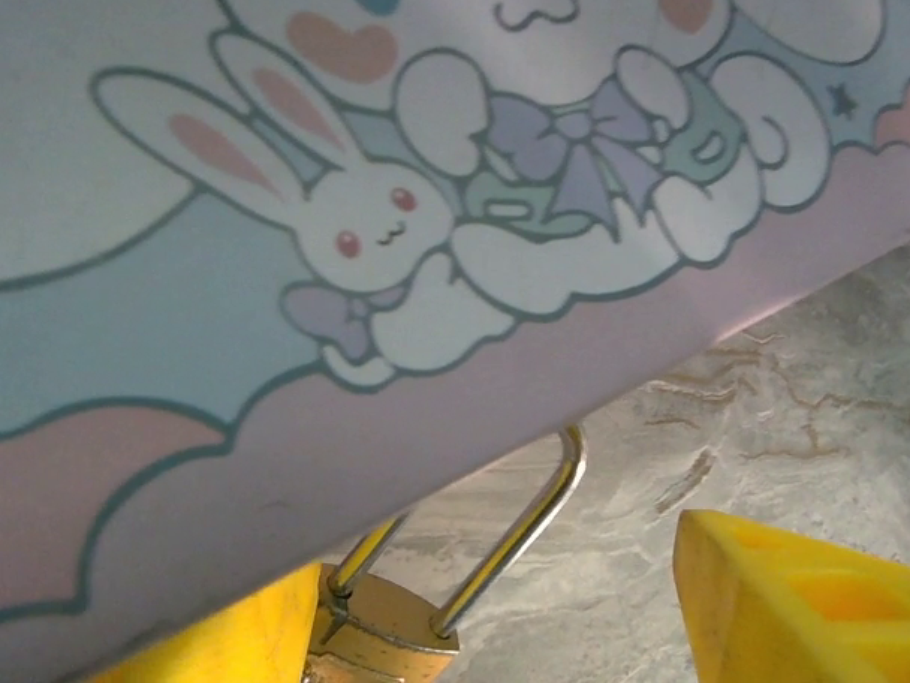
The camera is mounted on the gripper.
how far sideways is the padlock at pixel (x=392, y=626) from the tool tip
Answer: Left: 0.017 meters.
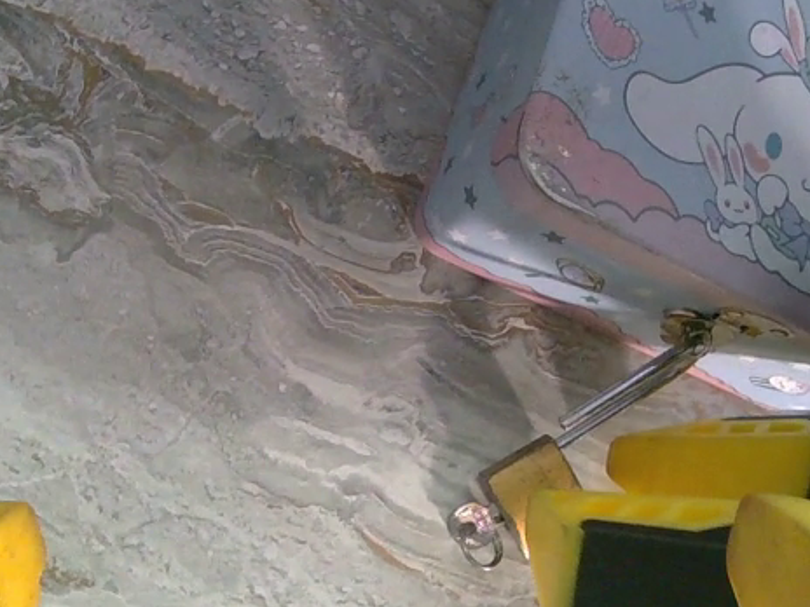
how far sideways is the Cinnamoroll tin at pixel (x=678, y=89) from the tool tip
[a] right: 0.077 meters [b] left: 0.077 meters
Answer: a
